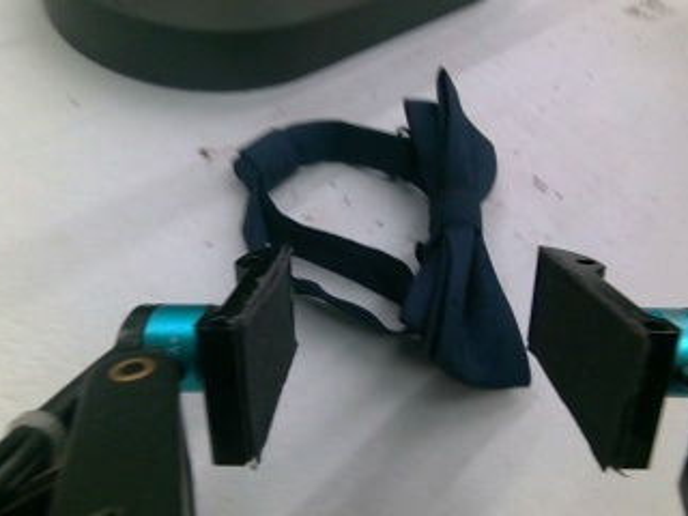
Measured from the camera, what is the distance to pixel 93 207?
167 millimetres

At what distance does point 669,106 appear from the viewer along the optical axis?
0.267 meters

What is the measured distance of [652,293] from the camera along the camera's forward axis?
0.186 meters

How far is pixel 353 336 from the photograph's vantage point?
0.511 feet

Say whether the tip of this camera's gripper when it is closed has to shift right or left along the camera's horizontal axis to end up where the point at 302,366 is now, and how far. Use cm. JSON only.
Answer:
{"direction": "left", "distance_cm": 2.8}

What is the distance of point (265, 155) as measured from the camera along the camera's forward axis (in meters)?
0.175

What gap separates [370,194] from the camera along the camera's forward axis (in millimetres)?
191

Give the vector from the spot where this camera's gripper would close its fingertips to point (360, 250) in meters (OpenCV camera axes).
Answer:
(-0.010, -0.010, 0.047)

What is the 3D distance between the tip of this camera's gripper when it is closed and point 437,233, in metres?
0.050

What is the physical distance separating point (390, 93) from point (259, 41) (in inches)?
2.66

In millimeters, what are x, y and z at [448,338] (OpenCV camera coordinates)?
(32, 25, 141)

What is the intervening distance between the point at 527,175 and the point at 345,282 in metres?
0.108

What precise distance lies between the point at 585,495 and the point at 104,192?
0.190m

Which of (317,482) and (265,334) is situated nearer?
(265,334)

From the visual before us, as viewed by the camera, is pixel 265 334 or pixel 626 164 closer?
pixel 265 334

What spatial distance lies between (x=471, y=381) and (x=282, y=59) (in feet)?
0.510

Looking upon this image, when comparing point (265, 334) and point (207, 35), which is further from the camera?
point (207, 35)

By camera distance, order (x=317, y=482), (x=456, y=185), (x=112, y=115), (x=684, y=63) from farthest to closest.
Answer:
(x=684, y=63) → (x=112, y=115) → (x=456, y=185) → (x=317, y=482)

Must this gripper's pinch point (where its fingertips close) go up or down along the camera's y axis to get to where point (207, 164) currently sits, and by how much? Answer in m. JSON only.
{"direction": "up", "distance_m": 0.044}

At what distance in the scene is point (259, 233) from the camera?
0.545 ft

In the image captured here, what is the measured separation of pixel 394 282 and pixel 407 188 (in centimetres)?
5.3

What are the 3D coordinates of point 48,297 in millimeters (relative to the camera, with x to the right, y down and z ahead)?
(-91, 12, 147)

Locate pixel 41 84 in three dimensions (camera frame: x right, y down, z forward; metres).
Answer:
(-0.122, -0.070, 0.195)

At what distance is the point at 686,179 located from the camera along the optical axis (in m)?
0.232

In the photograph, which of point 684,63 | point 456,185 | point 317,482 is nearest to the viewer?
point 317,482

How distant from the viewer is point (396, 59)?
246 mm

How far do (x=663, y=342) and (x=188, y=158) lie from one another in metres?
0.169
